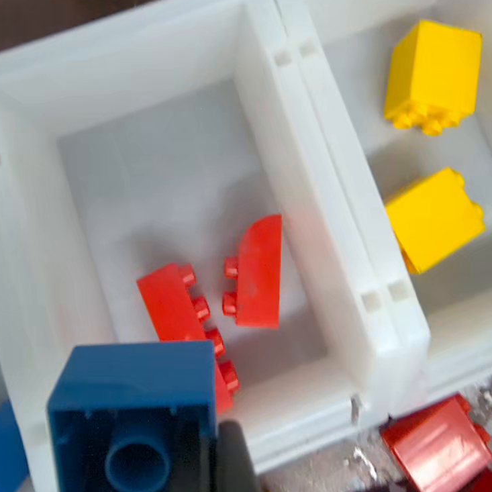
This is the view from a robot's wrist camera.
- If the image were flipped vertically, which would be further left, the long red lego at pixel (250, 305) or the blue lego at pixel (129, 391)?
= the blue lego
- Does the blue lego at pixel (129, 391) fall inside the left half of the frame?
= yes
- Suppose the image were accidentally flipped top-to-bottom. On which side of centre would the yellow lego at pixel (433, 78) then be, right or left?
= right
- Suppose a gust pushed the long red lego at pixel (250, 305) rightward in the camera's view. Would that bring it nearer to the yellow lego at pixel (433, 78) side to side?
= yes
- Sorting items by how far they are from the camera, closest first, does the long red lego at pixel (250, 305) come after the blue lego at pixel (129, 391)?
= yes
